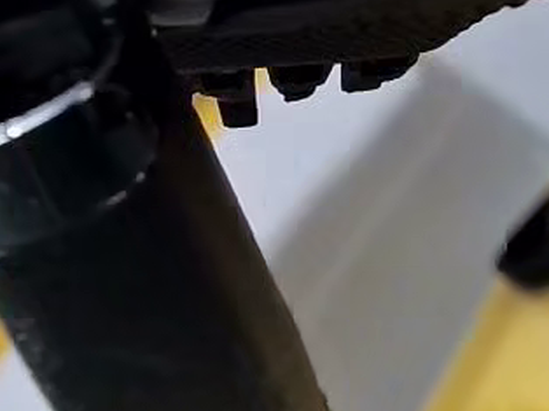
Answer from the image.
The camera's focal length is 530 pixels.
Question: Does the point at 49,380 fall at a range of less than 0.032 meters from the camera?
(a) No
(b) Yes
Answer: a

Question: Tell me the distance between the camera and the point at 406,37.
(a) 0.035 meters
(b) 0.075 meters
Answer: b

Question: how far is it the point at 219,264 to the point at 49,380
Answer: 0.024 meters

